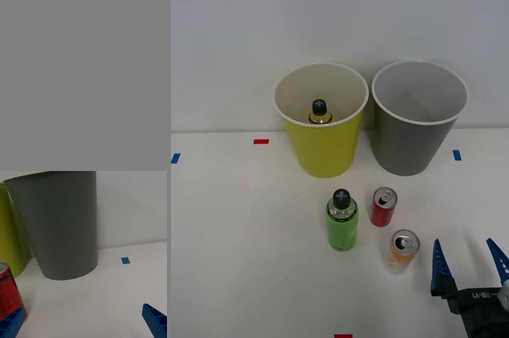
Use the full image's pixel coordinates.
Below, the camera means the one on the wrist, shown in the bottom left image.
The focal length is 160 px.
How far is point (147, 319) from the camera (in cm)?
13.6
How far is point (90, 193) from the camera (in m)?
0.32
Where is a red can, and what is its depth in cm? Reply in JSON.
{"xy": [2, 294], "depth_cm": 23.3}
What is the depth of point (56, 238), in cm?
33.0
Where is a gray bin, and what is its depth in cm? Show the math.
Location: (60, 223)
Opposite edges: (49, 171), (65, 279)
Size in pixels = √((65 − 49)² + (279 − 171)²) = 109 px
Actual size ≈ 22.6 cm
Distance = focal length × actual size / size in pixels = 160 × 22.6 / 109 = 33.2 cm
